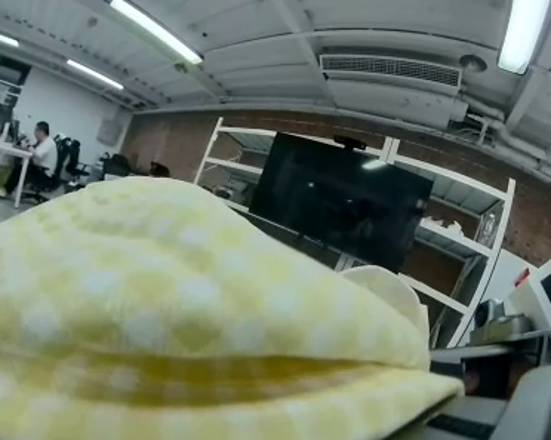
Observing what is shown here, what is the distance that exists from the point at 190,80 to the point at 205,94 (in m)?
0.394

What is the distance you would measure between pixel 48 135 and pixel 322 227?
3671mm

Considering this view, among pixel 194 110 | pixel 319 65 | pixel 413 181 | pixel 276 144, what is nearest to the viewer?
pixel 413 181

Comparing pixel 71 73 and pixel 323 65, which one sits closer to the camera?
pixel 323 65

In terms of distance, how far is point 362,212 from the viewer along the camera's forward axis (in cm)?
160.7

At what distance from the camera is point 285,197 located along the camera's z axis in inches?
69.80

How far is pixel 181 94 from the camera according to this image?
4.329 metres

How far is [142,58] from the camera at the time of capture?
3.047m

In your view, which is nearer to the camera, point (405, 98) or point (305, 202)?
point (305, 202)

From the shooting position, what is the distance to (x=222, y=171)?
11.105 ft

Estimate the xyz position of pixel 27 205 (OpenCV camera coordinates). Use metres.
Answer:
(-3.326, -0.326, 1.919)

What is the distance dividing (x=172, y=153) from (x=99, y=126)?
248.7cm

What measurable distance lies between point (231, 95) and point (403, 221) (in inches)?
140.83

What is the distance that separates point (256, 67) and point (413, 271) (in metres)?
3.089

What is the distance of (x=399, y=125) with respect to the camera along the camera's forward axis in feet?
7.696

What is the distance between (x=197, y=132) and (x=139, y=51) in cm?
174.3

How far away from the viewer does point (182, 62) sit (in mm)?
2569

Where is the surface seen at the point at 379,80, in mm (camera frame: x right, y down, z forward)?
(1031, -1316, 1988)

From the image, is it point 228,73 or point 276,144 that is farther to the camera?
point 228,73

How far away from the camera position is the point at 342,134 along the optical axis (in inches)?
105.69

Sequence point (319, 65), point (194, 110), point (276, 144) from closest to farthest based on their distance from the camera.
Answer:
point (276, 144) < point (319, 65) < point (194, 110)

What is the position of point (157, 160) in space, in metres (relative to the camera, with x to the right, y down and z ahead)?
(-2.418, -1.319, 4.257)

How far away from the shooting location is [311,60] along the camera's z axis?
211.9cm
